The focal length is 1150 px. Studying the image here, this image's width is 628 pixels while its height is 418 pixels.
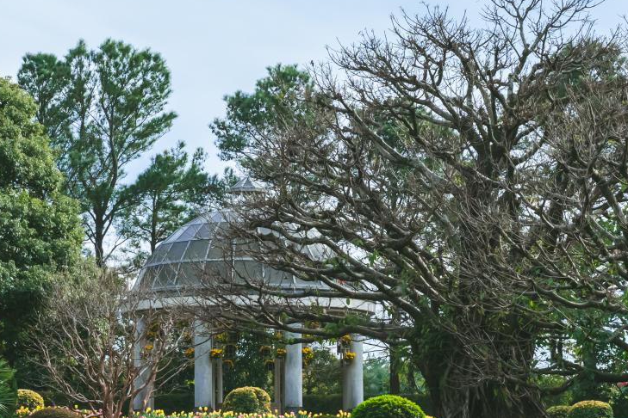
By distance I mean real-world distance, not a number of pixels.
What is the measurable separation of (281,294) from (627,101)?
697cm

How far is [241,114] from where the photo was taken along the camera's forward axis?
49.2 metres

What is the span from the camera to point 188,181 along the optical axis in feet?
157

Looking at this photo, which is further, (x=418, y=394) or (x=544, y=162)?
(x=418, y=394)

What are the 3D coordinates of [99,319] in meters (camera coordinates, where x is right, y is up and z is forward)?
(-3.67, -1.89, 19.36)

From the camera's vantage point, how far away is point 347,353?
29644mm

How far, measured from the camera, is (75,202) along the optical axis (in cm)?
3338

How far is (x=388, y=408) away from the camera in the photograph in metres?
22.4

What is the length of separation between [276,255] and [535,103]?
196 inches

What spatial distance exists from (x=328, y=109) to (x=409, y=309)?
3.55m

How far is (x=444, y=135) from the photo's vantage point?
21.2 meters

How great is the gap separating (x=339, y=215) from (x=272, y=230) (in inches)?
68.2

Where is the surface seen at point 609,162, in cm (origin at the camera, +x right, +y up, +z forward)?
(380, 58, 1513)

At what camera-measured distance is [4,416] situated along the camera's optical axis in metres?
13.2

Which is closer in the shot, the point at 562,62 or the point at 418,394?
the point at 562,62

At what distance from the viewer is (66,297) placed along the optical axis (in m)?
22.6

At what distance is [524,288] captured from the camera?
14815 mm

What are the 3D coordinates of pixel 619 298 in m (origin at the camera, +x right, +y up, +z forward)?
(3.99, -1.19, 15.22)

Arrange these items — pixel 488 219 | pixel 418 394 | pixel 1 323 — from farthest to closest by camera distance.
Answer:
pixel 418 394 → pixel 1 323 → pixel 488 219

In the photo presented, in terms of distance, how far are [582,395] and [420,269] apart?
16.0m

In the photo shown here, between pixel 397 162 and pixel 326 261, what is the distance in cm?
215

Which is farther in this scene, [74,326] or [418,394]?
[418,394]

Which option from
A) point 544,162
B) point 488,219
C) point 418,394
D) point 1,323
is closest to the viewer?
point 488,219
